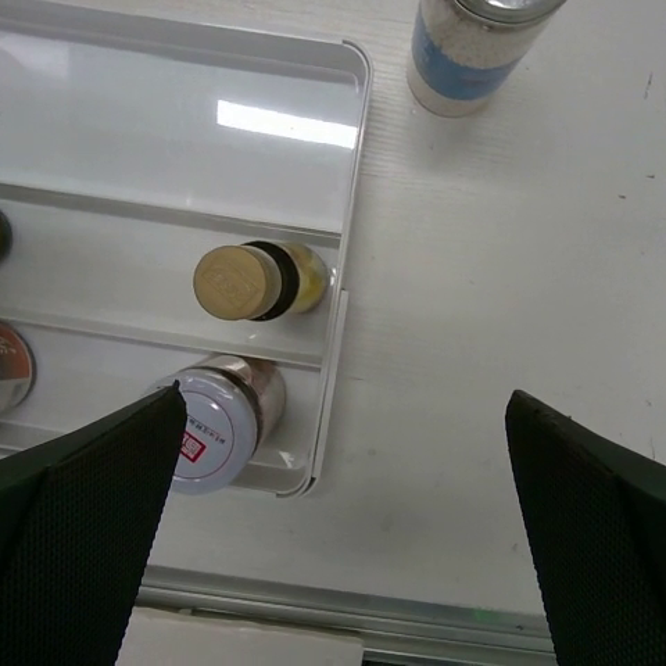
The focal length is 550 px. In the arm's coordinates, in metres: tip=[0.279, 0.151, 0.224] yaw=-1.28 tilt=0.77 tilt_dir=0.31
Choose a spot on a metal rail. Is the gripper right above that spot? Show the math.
Metal rail: at (380, 611)
Spot straight below the gripper: (364, 329)
Gap right in the picture ≈ 0.012 m
Gap up in the picture ≈ -0.206 m
Picture right, in the arm's axes = (cos(yaw), sin(yaw)) = (cos(-1.28), sin(-1.28)) = (0.287, -0.958)
Picture up, in the arm's axes = (-sin(yaw), cos(yaw)) = (0.958, 0.287)
Move = gap right · picture right + gap up · picture up = 0.012 · (0.287, -0.958) + (-0.206) · (0.958, 0.287) = (-0.194, -0.071) m
Target = tip + move = (0.279, 0.151) + (-0.194, -0.071) = (0.085, 0.080) m
Length of the move = √((-0.194)² + (-0.071)²) = 0.207 m
Lined up (within 0.02 m)? 0.207 ≥ 0.02, so no
